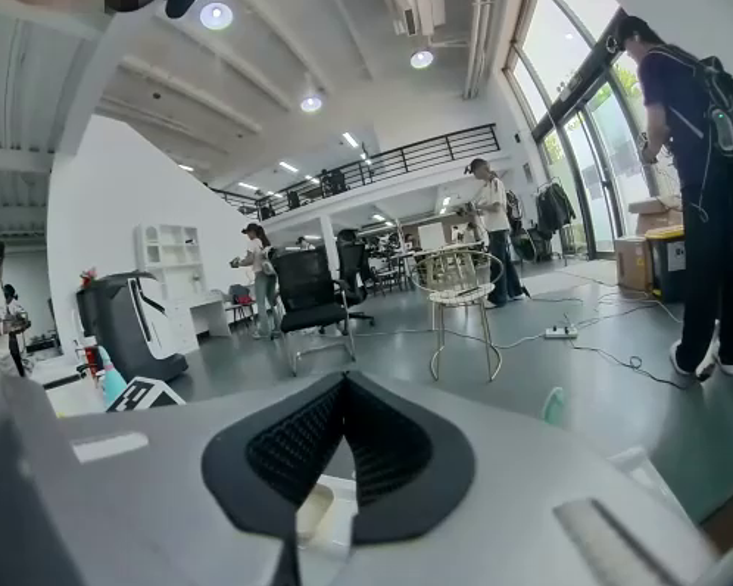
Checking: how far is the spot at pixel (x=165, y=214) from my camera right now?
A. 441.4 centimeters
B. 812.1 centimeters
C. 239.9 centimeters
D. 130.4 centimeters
C
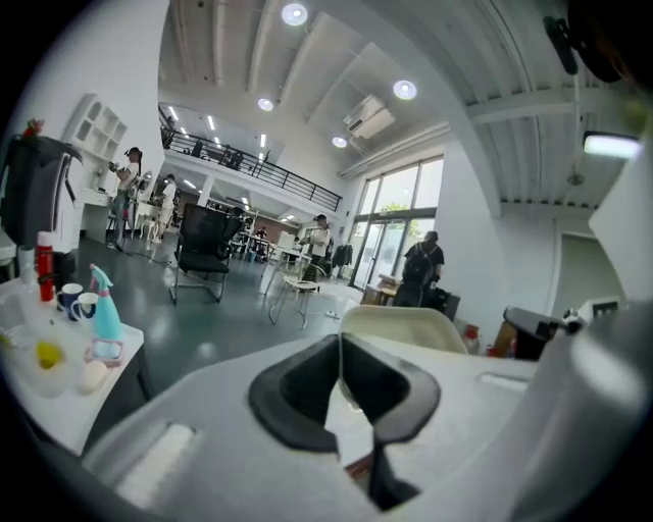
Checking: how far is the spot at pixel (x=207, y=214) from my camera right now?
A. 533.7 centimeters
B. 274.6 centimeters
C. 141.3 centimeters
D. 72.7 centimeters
C
